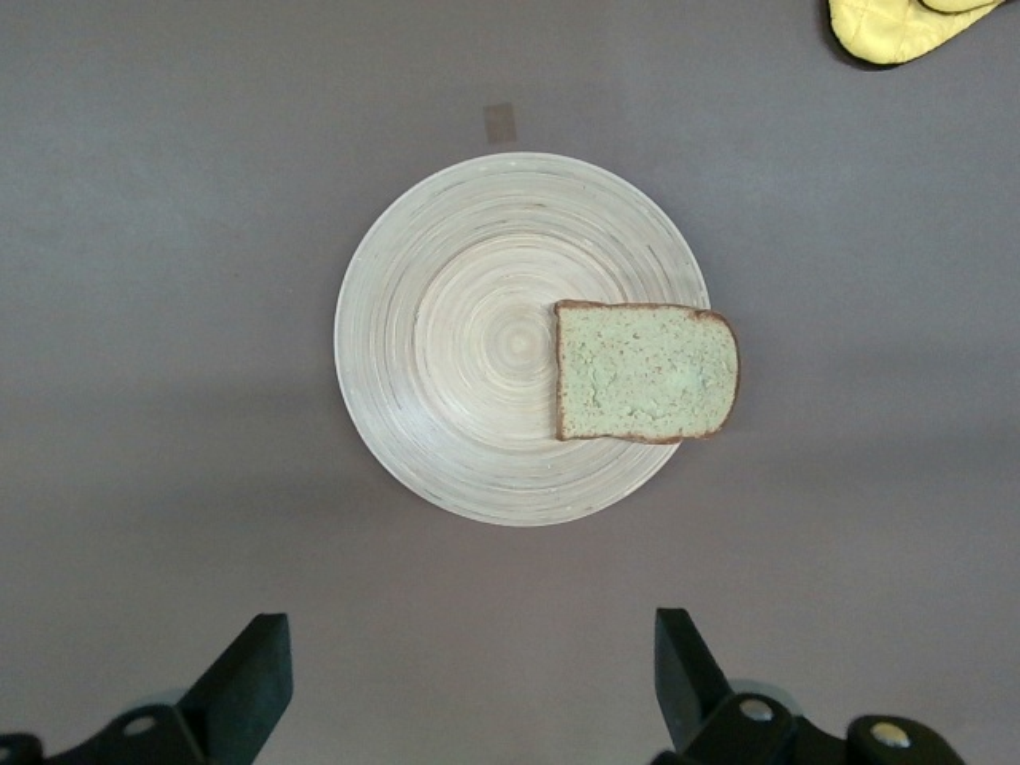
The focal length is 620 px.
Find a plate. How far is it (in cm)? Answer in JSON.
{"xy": [443, 333], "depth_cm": 52.0}
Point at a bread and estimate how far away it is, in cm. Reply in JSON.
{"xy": [649, 370], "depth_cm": 48.6}
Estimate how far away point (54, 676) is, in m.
0.59
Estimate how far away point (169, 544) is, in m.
0.56
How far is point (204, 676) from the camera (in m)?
0.12
